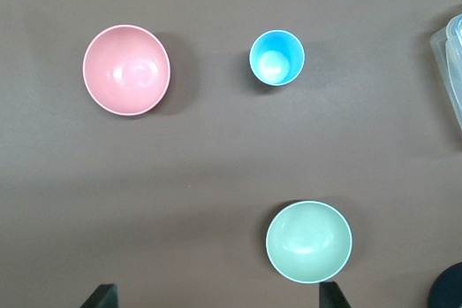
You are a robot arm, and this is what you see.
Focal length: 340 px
Please find the distance between the green bowl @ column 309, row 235 and the gripper's fingertips. I need it in meters.
0.441 meters
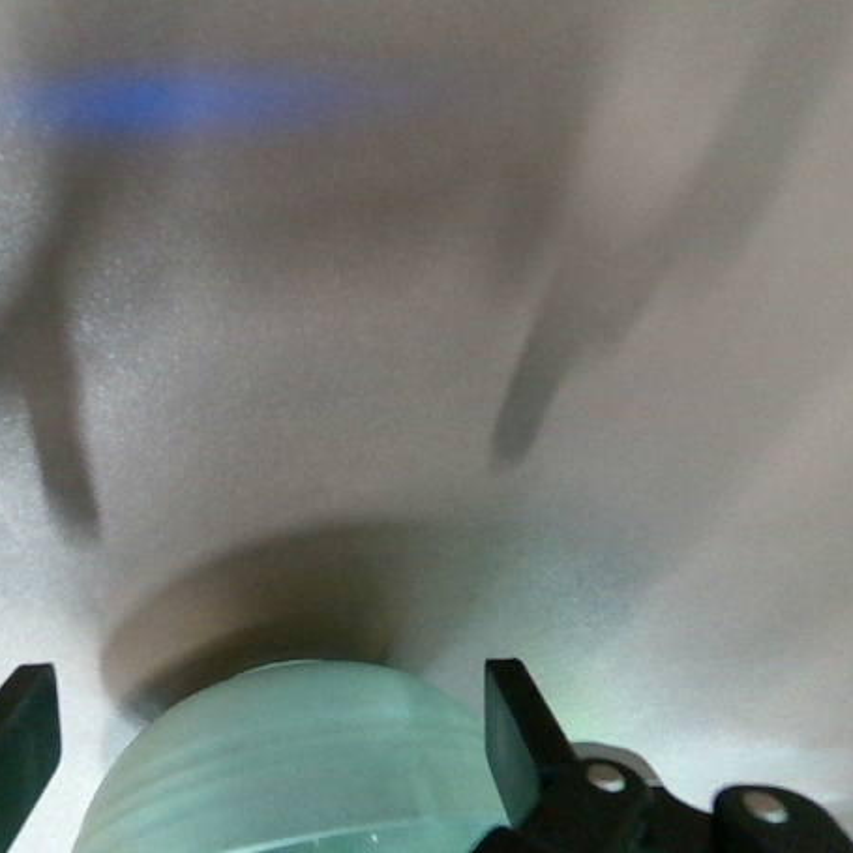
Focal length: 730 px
Please find the distance between the green bowl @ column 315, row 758 and the gripper's fingertips. I need it in meters.
0.020 meters
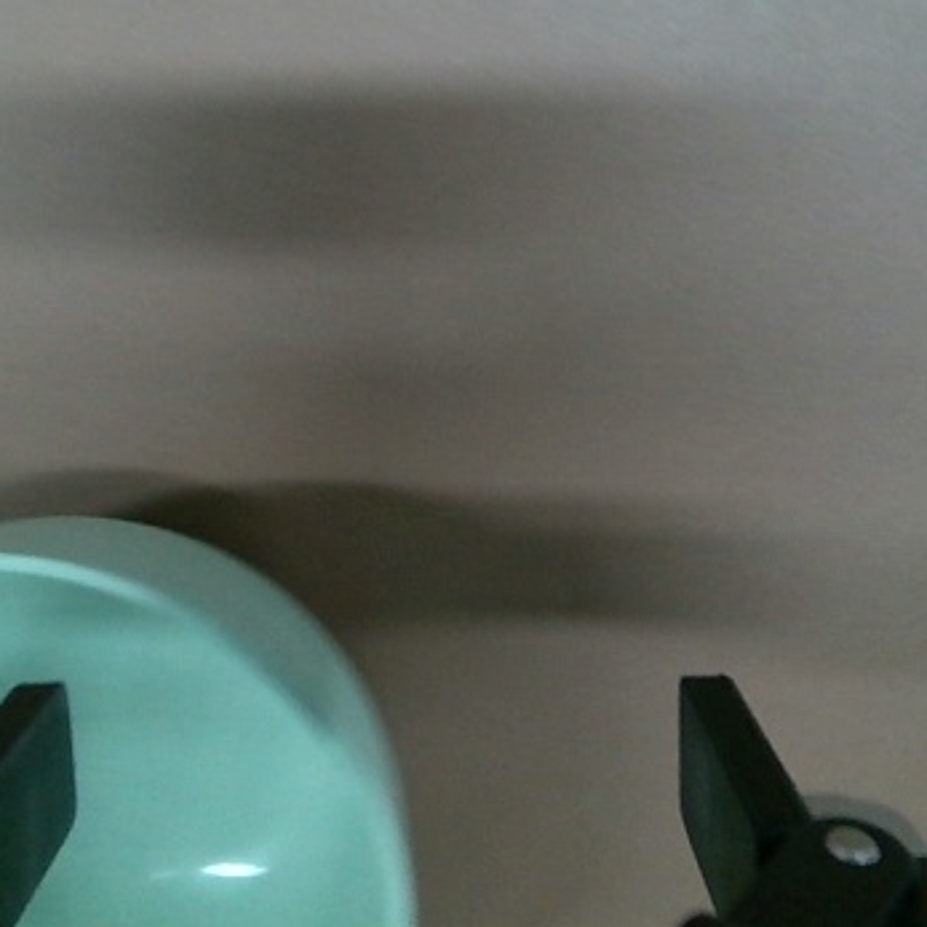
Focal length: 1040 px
Please find the distance between the green bowl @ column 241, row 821 and the gripper's fingertips. I need it in meters.
0.095 meters
